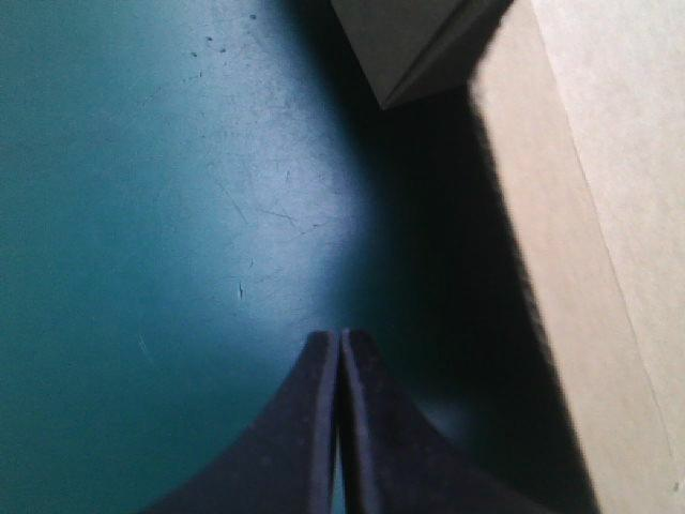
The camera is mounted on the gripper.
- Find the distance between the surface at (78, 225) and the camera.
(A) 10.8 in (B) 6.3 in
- (A)
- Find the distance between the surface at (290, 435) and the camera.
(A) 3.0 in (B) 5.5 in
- (A)
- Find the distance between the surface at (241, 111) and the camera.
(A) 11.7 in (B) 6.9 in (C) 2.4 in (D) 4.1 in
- (A)
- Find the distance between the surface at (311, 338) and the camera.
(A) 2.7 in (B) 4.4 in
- (B)
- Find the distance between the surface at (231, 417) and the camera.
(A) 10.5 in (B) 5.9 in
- (A)
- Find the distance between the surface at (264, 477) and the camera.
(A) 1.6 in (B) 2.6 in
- (B)
